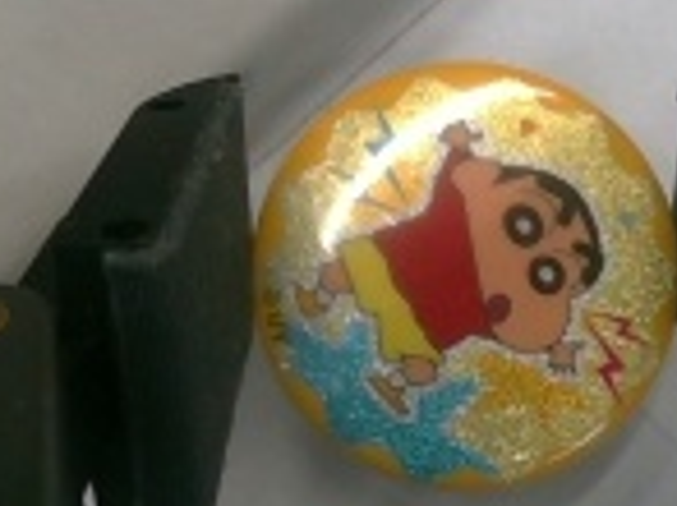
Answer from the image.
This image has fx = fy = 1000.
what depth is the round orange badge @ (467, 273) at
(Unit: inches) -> 3.6
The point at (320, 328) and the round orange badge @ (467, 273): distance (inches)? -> 0.6
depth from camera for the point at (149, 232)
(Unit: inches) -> 3.2
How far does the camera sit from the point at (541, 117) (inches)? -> 3.7
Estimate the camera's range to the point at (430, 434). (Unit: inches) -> 3.6
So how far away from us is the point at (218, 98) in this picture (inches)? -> 4.0
